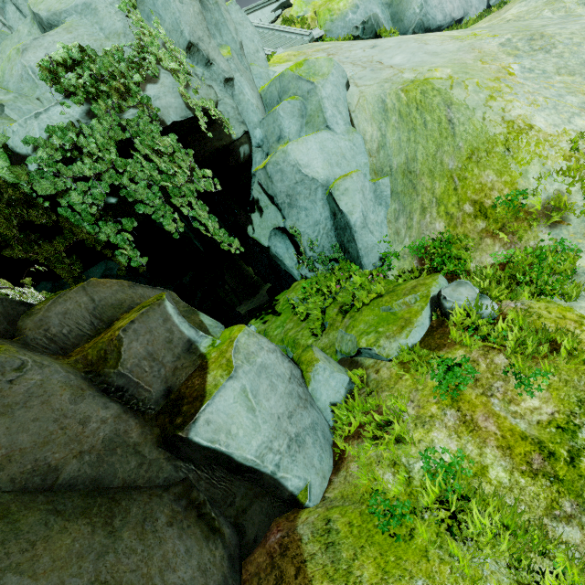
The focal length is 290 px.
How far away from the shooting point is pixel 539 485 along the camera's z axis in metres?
3.41

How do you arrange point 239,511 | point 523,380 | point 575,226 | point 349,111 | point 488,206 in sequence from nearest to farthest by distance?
point 239,511 < point 523,380 < point 575,226 < point 488,206 < point 349,111

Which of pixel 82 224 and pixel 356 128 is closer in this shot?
pixel 82 224

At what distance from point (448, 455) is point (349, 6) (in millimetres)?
20028

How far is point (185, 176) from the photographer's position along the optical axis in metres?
5.88

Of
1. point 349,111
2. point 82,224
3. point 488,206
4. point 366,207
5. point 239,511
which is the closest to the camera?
point 239,511

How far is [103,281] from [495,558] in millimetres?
6185

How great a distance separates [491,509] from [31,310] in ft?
19.8

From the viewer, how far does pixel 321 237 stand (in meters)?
9.74

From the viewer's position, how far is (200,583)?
2.49 metres

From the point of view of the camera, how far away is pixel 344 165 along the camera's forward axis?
29.2 ft

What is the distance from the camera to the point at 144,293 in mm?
5082

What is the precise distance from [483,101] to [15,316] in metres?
10.3

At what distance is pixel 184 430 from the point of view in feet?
10.1

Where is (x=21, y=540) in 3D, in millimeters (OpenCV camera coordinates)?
(-1920, 1758, 2072)

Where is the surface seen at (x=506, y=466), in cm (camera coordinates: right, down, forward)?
(264, 214, 360)

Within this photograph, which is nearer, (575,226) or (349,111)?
(575,226)

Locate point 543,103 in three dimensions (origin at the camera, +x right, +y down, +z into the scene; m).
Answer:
(5.89, -4.43, 6.87)

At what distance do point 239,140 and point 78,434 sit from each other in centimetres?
871

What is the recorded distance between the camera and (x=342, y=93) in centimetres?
889

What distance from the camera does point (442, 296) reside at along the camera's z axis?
5375 millimetres

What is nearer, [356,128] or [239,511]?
[239,511]

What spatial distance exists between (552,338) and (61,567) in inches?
247
